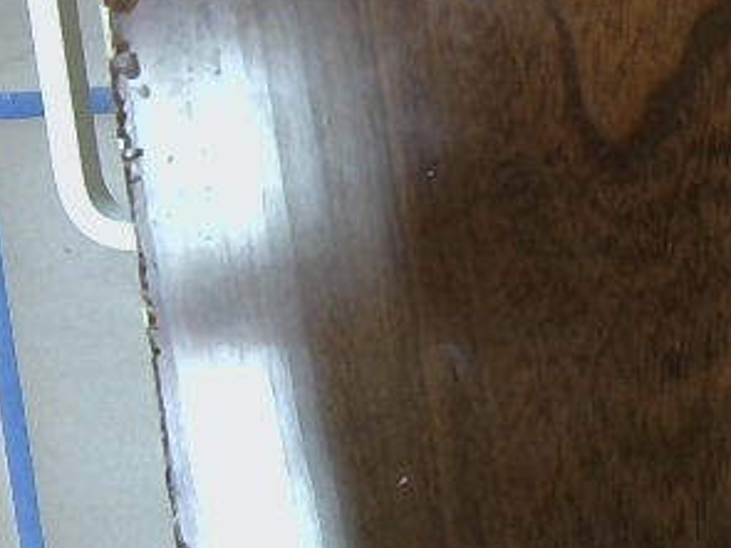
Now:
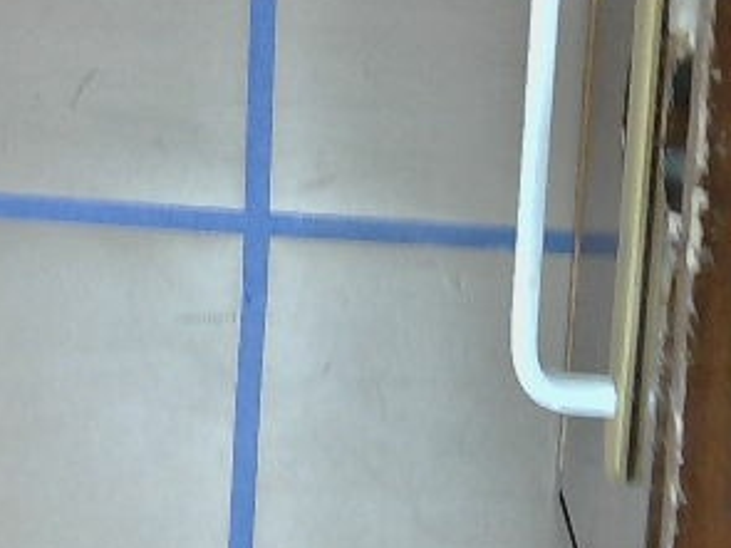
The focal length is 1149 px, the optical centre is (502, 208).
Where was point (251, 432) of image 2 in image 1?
[4, 326]
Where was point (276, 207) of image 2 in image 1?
out of view
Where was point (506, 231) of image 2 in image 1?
hidden
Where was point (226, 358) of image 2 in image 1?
out of view
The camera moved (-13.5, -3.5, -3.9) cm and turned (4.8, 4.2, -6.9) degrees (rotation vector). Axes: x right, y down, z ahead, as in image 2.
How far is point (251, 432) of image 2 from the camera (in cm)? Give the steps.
In image 1: (4, 326)
Lens distortion: small
Without the rotation = (4, 326) rotated by (-4.8, -4.2, 6.9) degrees = (-122, 361)
Parallax in x = -122 - 251 = -373 px
Pixels from centre = -122 - 502 = -624 px
Depth = (focal length * move right - pixels from centre * move ahead) / parallax = (1149 * (-13.5) - (-624) * (-3.9)) / (-373) = (-15511.5 - 2433.6) / (-373) = -17945.1 / (-373) = 48.1 cm
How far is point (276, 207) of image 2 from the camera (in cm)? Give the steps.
In image 1: out of view, so can't triangulate
Estimated depth: about 46.9 cm
